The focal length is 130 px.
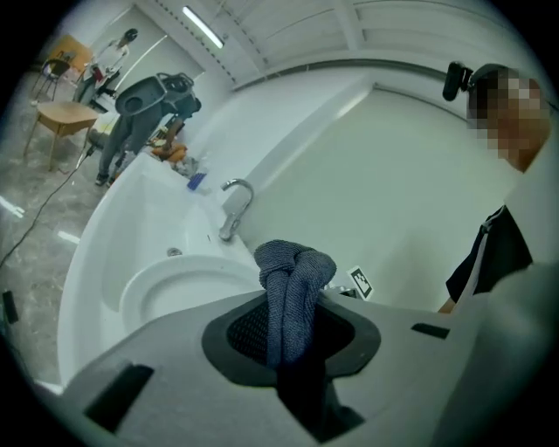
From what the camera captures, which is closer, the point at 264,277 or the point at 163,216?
the point at 264,277

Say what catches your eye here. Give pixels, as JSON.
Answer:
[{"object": "plate", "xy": [170, 284]}, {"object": "dark blue cloth", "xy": [295, 271]}]

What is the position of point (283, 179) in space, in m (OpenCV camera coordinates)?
(-0.003, -0.292, 0.845)

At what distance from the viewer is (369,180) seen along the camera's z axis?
1.970 feet

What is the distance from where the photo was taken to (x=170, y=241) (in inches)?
18.04

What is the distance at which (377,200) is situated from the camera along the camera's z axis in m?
0.550

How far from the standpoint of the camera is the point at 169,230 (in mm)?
491

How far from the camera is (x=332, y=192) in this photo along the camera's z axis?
0.669 m

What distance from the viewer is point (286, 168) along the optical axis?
86.6 cm

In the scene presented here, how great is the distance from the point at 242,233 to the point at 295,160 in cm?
61.4

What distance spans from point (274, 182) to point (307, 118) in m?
0.500

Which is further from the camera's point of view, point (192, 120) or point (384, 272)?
point (192, 120)

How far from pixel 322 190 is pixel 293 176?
23.2 cm

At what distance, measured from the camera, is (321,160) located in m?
0.771

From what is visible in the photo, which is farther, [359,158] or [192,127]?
[192,127]

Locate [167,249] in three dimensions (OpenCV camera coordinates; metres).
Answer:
(-0.462, 0.102, 0.419)

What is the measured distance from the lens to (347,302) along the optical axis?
0.076 m

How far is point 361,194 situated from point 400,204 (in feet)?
0.643
